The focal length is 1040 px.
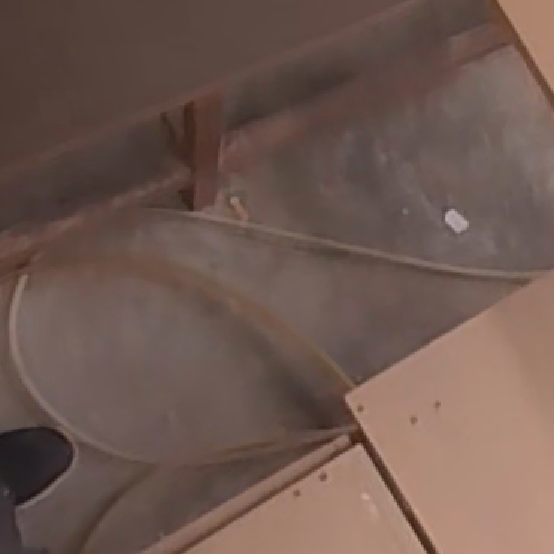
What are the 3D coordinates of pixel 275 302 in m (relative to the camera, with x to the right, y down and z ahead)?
(-0.002, 0.035, 1.498)

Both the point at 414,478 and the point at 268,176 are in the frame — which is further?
the point at 268,176

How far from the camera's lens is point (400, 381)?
1.124m

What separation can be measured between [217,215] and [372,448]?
0.525 meters

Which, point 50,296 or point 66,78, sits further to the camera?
point 50,296

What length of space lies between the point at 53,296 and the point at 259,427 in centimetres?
33.7

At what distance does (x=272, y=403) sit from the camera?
144.1 cm

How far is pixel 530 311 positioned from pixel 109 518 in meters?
0.619

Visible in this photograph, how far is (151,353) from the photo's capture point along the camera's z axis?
1460 mm

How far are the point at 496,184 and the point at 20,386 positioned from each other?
2.436 ft

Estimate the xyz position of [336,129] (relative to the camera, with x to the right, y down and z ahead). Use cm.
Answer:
(9.0, -22.3, 156.0)

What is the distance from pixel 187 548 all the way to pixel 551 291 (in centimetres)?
47.1

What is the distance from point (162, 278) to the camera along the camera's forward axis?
4.879 ft

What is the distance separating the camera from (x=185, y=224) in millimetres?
1521

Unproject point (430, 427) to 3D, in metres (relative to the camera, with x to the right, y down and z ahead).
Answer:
(0.161, 0.156, 1.117)

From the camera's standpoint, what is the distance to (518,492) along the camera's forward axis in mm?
1101

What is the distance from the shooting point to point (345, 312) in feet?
4.933

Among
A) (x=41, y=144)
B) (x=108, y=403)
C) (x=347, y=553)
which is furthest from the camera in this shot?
(x=108, y=403)

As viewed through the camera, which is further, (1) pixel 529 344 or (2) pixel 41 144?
(1) pixel 529 344

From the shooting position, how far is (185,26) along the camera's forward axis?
906mm

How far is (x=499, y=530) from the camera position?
42.85 inches

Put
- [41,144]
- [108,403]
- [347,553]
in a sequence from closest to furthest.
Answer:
[41,144]
[347,553]
[108,403]

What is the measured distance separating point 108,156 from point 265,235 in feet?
0.867
